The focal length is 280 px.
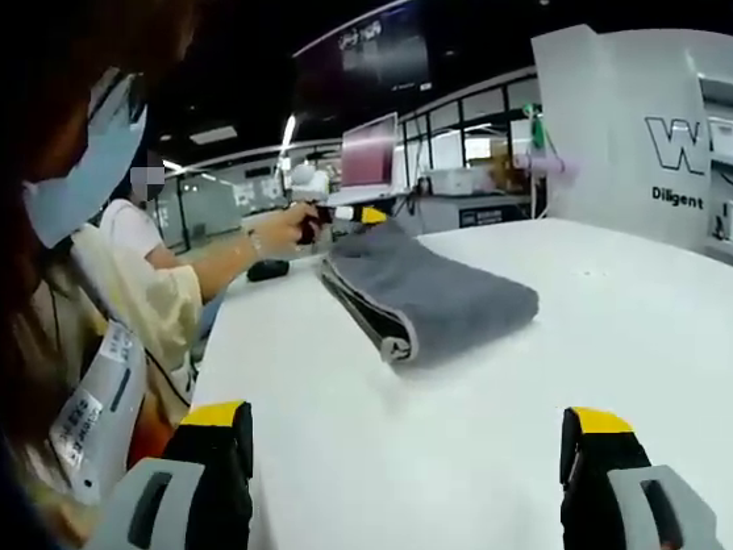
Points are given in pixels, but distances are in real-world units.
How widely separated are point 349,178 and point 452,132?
433.1cm

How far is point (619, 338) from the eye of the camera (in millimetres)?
209

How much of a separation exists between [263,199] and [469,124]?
175.87 inches

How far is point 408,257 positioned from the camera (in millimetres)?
443

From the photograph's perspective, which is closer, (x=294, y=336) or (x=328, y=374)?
(x=328, y=374)

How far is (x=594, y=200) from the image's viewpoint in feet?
6.227

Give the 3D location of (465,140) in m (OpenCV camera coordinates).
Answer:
(1.613, -2.323, 4.138)

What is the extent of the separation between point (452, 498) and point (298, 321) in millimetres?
296

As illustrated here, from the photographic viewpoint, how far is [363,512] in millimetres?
117

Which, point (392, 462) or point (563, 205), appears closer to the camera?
point (392, 462)

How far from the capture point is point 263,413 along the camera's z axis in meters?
0.207

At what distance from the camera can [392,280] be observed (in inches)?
14.14

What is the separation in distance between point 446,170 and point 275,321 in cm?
224.4

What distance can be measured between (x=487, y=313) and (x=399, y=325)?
0.088m

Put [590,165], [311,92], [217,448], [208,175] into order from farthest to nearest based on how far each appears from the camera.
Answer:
[208,175] > [590,165] > [311,92] > [217,448]

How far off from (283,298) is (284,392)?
0.808 ft

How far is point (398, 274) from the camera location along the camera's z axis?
1.252ft

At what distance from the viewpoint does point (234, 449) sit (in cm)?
7.1

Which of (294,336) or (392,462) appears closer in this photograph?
(392,462)

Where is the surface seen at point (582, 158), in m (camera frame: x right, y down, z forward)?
(1.984, -1.140, 1.874)

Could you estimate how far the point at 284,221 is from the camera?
1.643ft

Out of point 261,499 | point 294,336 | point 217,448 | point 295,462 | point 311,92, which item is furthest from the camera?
point 311,92

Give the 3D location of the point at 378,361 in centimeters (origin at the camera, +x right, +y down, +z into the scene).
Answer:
(1.1, 8.5, 26.6)
